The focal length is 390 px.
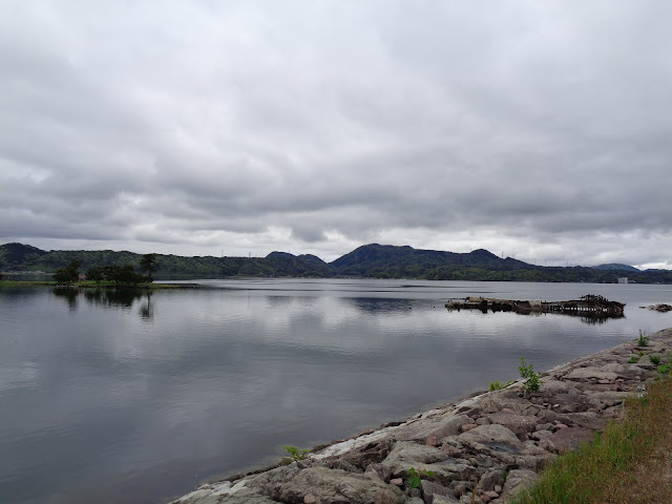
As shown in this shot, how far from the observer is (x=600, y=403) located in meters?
20.1

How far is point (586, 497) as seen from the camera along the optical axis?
9.20 m

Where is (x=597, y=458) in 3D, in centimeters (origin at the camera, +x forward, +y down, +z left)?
(1129, 603, -765)

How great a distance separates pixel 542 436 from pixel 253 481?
11.9m

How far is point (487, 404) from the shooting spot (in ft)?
69.3

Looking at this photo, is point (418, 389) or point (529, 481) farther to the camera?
point (418, 389)

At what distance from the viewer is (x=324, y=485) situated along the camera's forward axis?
1192cm

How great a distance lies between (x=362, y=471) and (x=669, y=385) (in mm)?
18632

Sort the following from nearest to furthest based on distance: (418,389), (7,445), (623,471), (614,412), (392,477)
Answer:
(623,471) < (392,477) < (614,412) < (7,445) < (418,389)

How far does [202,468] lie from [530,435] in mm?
15826

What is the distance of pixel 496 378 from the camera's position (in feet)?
128

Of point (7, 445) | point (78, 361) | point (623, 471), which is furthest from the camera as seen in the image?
point (78, 361)

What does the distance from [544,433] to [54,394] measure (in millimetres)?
35501

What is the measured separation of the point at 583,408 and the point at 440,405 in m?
11.6

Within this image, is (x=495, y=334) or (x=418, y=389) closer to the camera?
(x=418, y=389)

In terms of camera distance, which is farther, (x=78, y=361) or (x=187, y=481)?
(x=78, y=361)

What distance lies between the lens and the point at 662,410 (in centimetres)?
1628

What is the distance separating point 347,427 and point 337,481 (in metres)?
14.0

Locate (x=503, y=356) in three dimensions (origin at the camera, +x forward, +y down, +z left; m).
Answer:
(50.50, 13.66, -21.89)

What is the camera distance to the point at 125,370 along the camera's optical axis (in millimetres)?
39531

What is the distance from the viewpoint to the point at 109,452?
2150 cm

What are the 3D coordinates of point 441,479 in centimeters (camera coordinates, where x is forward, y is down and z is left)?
(1238, 728, -338)

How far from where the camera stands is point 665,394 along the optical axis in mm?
18969
